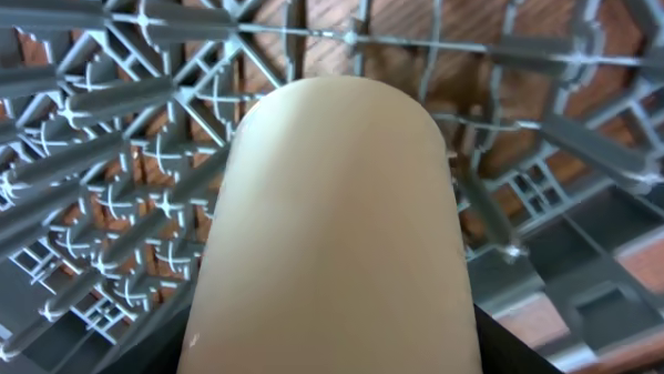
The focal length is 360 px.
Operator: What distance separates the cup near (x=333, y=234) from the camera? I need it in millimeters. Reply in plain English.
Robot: The z-distance from the camera to the cup near (x=333, y=234) is 68 mm.
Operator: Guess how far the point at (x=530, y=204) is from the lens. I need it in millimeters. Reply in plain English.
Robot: Relative to the camera, the point at (x=530, y=204) sits at a depth of 217 mm.
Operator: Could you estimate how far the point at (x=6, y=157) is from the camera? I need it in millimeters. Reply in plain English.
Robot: The camera is separated from the point at (x=6, y=157) by 246 mm.
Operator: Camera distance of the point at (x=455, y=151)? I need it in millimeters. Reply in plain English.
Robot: From the viewpoint of this photo, the point at (x=455, y=151) is 210 mm away.
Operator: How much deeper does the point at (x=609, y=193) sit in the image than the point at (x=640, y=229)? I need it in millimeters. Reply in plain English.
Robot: The depth gap between the point at (x=640, y=229) and the farther point at (x=609, y=193) is 28 mm.
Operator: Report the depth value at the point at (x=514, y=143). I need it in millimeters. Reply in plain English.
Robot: The camera sees the point at (x=514, y=143) at a depth of 207 mm.
